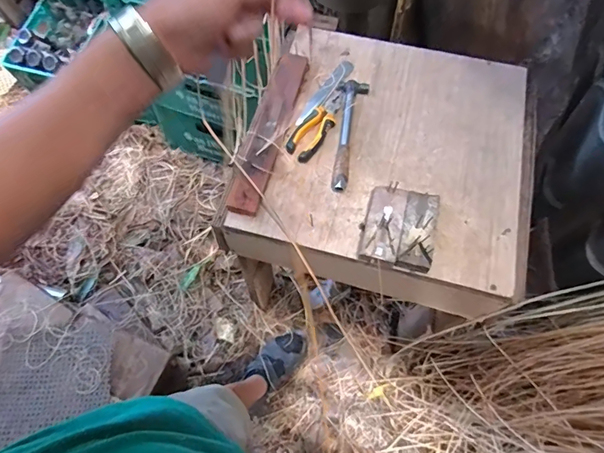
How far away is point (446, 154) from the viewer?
0.719 m

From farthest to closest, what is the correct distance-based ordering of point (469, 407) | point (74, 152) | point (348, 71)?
1. point (469, 407)
2. point (348, 71)
3. point (74, 152)

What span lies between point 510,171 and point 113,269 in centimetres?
121.5

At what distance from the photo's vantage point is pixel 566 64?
84.6 cm

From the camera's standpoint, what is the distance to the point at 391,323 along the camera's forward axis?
51.38 inches

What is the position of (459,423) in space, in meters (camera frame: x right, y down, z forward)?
(0.402, 0.502, 1.055)

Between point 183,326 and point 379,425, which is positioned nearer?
point 379,425

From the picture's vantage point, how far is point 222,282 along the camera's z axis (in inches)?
53.29

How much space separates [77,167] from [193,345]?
3.453 ft

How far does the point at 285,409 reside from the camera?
1203mm

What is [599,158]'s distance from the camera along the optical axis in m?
0.927

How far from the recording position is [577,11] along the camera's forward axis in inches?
30.57

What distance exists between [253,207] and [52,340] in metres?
0.795

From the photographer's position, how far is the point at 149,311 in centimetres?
131.3

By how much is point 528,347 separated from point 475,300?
0.256 meters

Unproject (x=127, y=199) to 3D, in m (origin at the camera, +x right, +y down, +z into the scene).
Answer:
(-0.633, -0.098, 1.491)

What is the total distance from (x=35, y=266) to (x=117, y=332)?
484 millimetres

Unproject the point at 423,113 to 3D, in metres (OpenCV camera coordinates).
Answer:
(0.227, -0.210, 0.768)

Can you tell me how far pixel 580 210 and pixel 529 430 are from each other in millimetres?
545

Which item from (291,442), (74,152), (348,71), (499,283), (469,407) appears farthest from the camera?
(291,442)

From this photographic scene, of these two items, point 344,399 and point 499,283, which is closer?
point 499,283

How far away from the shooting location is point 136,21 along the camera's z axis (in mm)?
324

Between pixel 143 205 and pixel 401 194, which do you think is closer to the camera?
pixel 401 194
